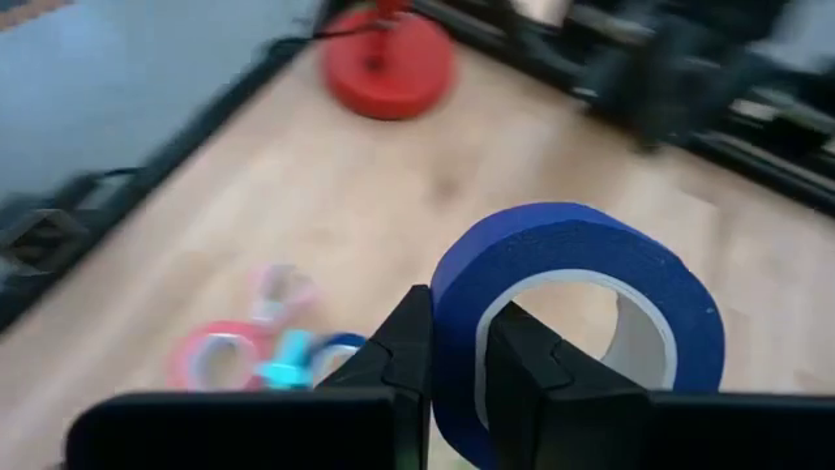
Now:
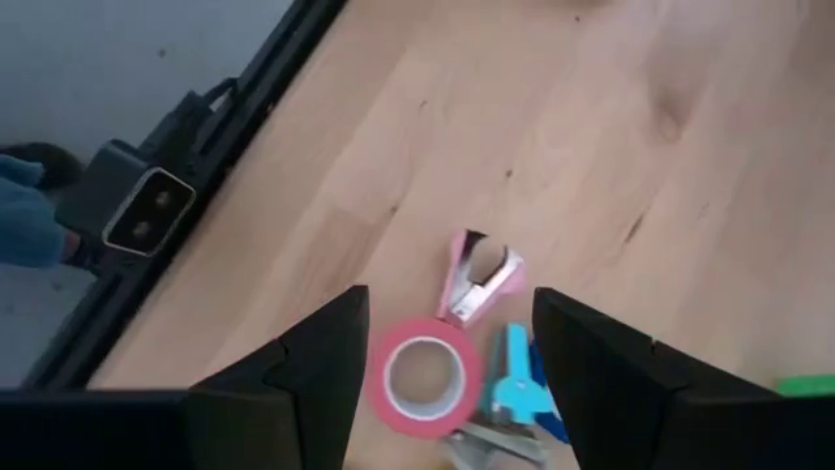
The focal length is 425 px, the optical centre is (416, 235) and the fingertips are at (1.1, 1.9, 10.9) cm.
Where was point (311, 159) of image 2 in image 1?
[173, 221]
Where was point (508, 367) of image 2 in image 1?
[275, 356]
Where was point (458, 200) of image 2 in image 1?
[279, 248]
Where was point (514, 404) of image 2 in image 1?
[273, 376]
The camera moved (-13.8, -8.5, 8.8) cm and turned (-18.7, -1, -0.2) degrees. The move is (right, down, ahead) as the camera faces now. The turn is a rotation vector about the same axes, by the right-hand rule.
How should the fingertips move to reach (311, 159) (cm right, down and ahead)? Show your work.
Same point in image 1: (173, 221)
Lens distortion: small
Corrected for the turn = (173, 221) rotated by (18.7, 1, 0.2) degrees = (167, 75)
Disparity in x = 167 − 311 = -144 px
Pixels from centre = 167 − 416 = -249 px
Depth = (focal length × move right − pixels from centre × move ahead) / disparity = (425 × (-13.8) − (-249) × 8.8) / (-144) = (-5865 − (-2191.2)) / (-144) = -3673.8 / (-144) = 25.5 cm
Right of the camera = (x − centre x) × depth / focal length = (311 − 416) × 25.5 / 425 = -6.3 cm
Down from the camera = (y − centre y) × depth / focal length = (159 − 235) × 25.5 / 425 = -4.6 cm
From the fingertips = (right, down, depth) − fingertips = (-6.3, -4.6, 25.5) − (1.1, 1.9, 10.9) = (-7.4, -6.5, 14.6) cm
Between the fingers? no
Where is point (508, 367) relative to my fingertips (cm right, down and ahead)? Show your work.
Same point in image 1: (275, 356)
Lens distortion: small
Corrected for the turn = (275, 356) rotated by (18.7, 1, 0.2) degrees = (288, 213)
Disparity in x = 288 − 508 = -220 px
Pixels from centre = 288 − 416 = -128 px
Depth = (focal length × move right − pixels from centre × move ahead) / disparity = (425 × (-13.8) − (-128) × 8.8) / (-220) = (-5865 − (-1126.4)) / (-220) = -4738.6 / (-220) = 21.5 cm
Right of the camera = (x − centre x) × depth / focal length = (508 − 416) × 21.5 / 425 = 4.7 cm
Down from the camera = (y − centre y) × depth / focal length = (367 − 235) × 21.5 / 425 = 6.7 cm
From the fingertips = (right, down, depth) − fingertips = (4.7, 6.7, 21.5) − (1.1, 1.9, 10.9) = (3.6, 4.8, 10.6) cm
Between the fingers? no
